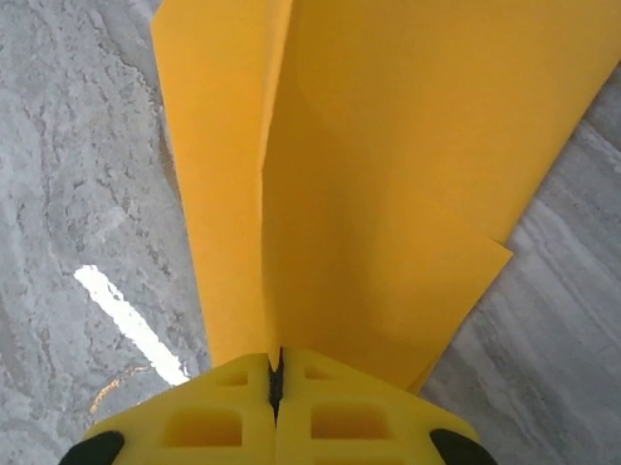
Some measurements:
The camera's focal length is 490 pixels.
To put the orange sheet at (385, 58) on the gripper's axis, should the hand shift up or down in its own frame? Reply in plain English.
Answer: Shift up.
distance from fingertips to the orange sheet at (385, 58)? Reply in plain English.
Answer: 6.7 cm away.
